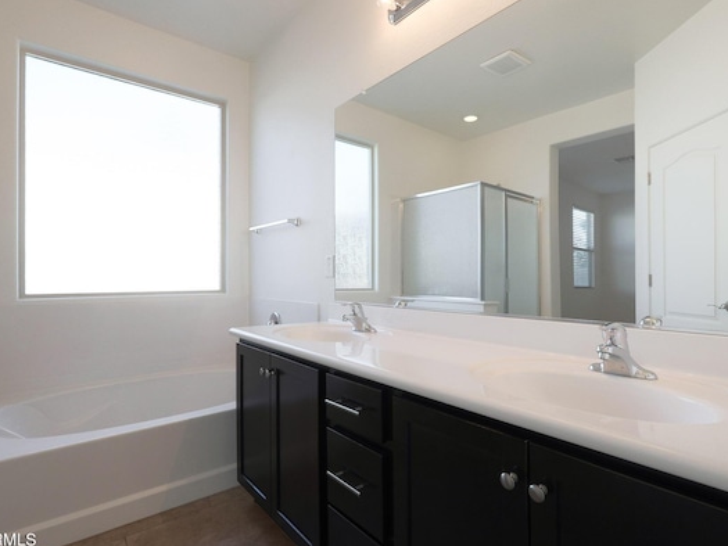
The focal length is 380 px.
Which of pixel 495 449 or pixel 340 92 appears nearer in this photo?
pixel 495 449

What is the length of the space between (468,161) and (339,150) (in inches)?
33.2

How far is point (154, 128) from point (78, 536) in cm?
240

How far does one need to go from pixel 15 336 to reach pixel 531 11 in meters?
2.92

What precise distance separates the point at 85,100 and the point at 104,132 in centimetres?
20

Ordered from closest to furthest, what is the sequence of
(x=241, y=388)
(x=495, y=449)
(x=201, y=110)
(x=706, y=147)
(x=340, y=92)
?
(x=495, y=449) → (x=706, y=147) → (x=241, y=388) → (x=340, y=92) → (x=201, y=110)

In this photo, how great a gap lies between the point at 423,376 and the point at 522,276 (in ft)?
1.90

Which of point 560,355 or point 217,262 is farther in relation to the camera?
point 217,262

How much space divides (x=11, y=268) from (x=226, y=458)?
5.19 feet

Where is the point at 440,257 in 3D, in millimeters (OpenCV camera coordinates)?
(321, -66, 1581)

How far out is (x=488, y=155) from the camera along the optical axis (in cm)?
138

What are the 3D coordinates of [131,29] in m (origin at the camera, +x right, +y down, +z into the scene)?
(-1.50, -1.58, 2.54)

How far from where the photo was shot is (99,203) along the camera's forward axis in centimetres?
254

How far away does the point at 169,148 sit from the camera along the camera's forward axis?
2.81 m

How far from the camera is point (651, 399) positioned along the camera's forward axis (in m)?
0.81

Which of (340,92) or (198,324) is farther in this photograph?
(198,324)

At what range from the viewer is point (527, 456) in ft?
2.20

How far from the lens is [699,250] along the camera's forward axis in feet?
2.88

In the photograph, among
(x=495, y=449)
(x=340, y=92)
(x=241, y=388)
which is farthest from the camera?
(x=340, y=92)

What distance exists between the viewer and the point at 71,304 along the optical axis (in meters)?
2.37

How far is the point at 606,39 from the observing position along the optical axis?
106 cm

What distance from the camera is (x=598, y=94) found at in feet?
3.51

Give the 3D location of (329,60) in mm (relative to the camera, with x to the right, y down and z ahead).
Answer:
(-191, -1203, 2168)
